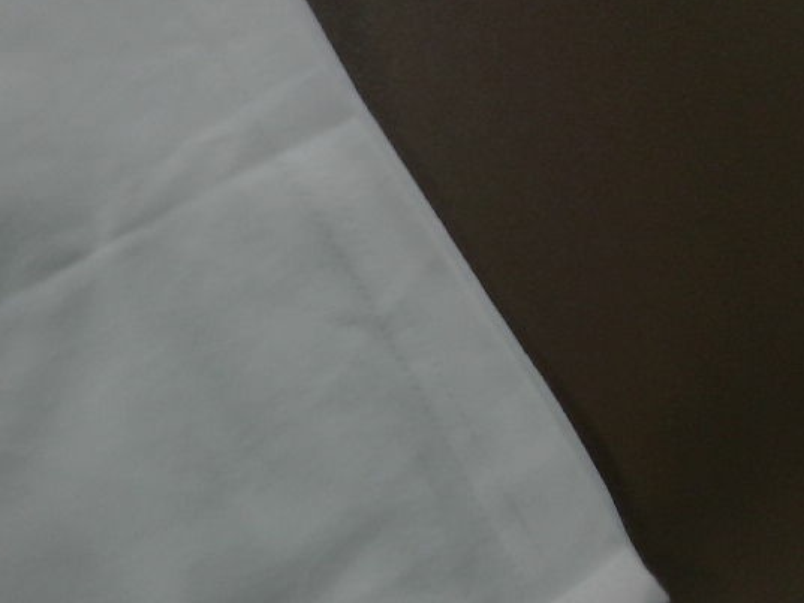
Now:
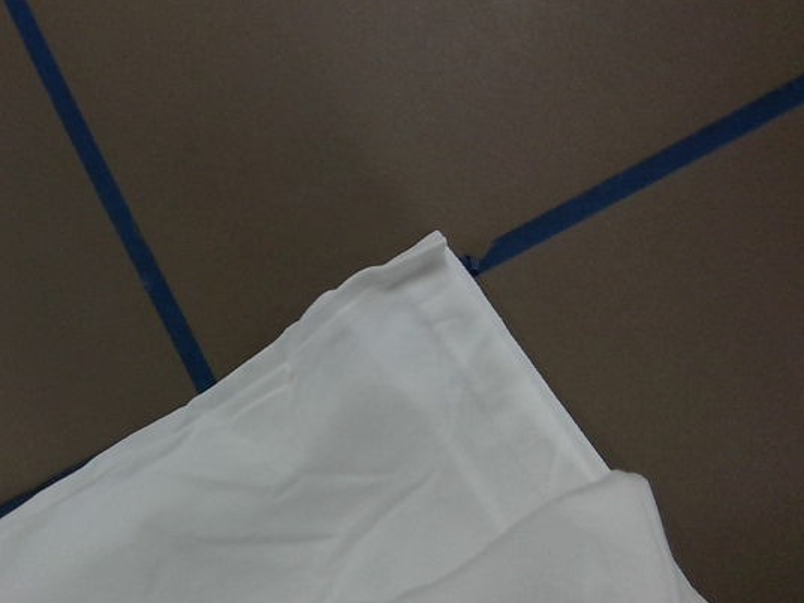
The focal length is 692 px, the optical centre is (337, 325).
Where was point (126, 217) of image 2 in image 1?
out of view
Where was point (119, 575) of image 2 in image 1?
out of view
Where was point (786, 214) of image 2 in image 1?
out of view
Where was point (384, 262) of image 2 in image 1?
out of view
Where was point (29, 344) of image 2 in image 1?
out of view
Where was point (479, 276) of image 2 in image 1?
out of view
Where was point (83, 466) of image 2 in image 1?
out of view
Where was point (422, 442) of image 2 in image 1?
out of view
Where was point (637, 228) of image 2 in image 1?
out of view
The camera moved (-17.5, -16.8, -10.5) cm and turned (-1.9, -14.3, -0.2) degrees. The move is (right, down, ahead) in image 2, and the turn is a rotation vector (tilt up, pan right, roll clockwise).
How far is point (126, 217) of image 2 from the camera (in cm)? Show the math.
Same point in image 1: out of view, so can't triangulate
Estimated depth ≈ 31.0 cm
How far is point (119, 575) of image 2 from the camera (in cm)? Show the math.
Same point in image 1: out of view, so can't triangulate
Estimated depth ≈ 30.2 cm
